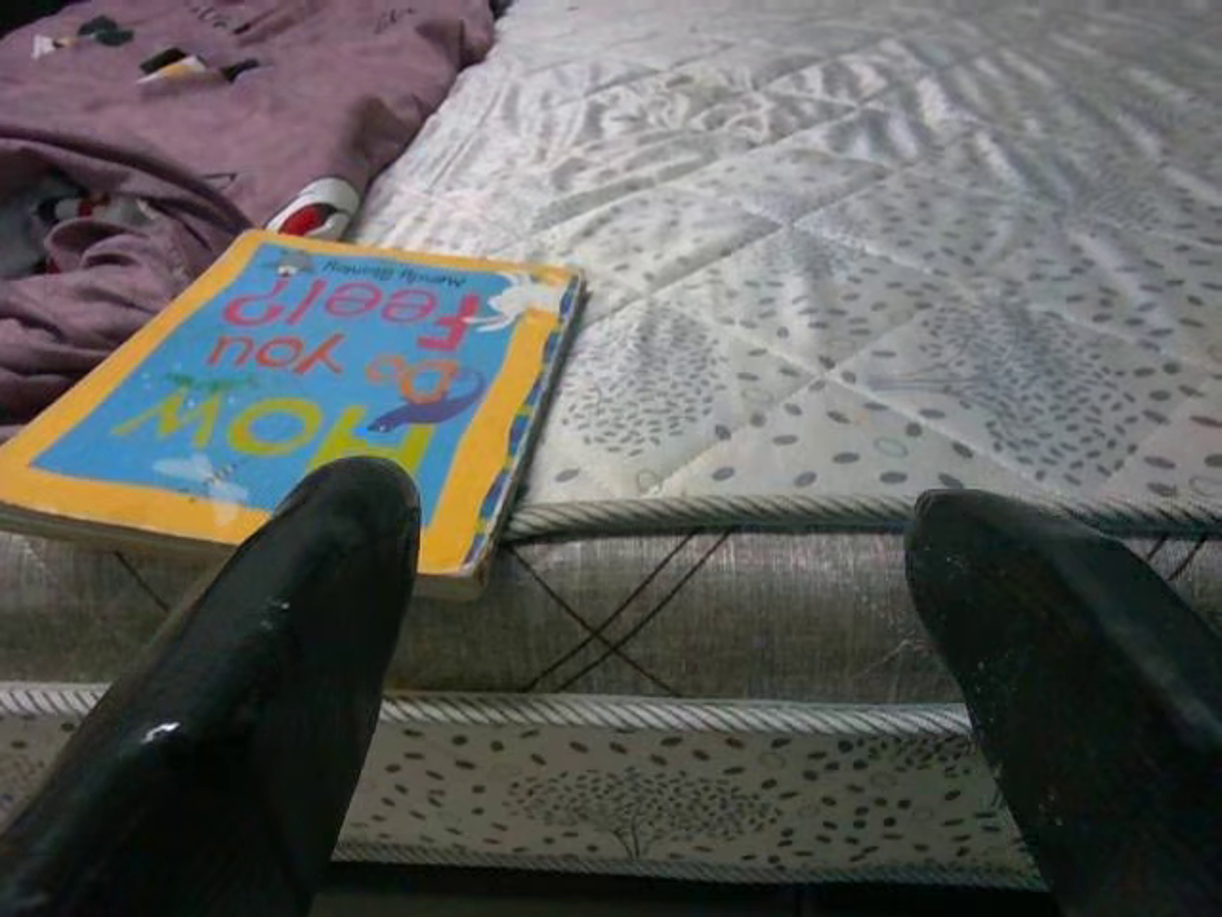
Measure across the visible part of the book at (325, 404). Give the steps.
Actual size ≈ 16.4 cm
Edge pixels: (95, 371), (531, 435)
Size in the image = √((531 - 95)² + (435 - 371)²) = 441 px
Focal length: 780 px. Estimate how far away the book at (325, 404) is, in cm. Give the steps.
Distance = focal length × actual size / size in the image = 780 × 16.4 / 441 = 29.0 cm
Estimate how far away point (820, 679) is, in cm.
24.8
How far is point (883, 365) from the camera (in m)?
0.30
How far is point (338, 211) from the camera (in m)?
0.42
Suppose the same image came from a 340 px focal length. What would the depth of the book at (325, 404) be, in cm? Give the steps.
Distance = focal length × actual size / size in the image = 340 × 16.4 / 441 = 12.6 cm
